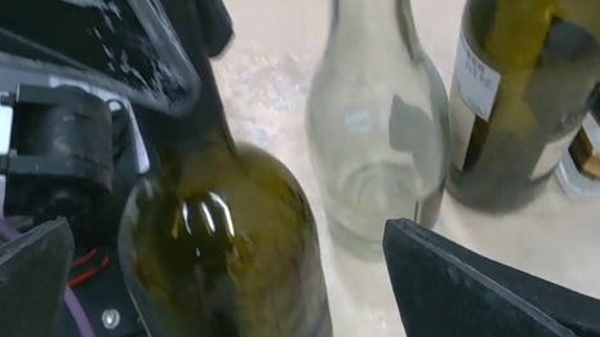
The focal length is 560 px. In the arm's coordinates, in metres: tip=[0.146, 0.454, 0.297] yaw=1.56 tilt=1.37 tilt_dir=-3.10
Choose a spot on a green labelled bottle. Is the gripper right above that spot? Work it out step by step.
Green labelled bottle: pixel (546, 18)
Going straight down, the gripper lands at: (256, 276)
Gap right in the picture ~ 0.130 m
Gap up in the picture ~ 0.114 m
Picture right, in the arm's axes = (cos(yaw), sin(yaw)) = (cos(1.56), sin(1.56)) = (0.011, 1.000)
Picture up, in the arm's axes = (-sin(yaw), cos(yaw)) = (-1.000, 0.011)
Move = gap right * picture right + gap up * picture up = 0.130 * (0.011, 1.000) + 0.114 * (-1.000, 0.011) = (-0.113, 0.131) m
Goal = tip + move = (0.146, 0.454) + (-0.113, 0.131) = (0.033, 0.585) m
Length of the move = sqrt((-0.113)**2 + 0.131**2) = 0.173 m
Lined up (within 0.02 m)? 0.173 >= 0.02, so no
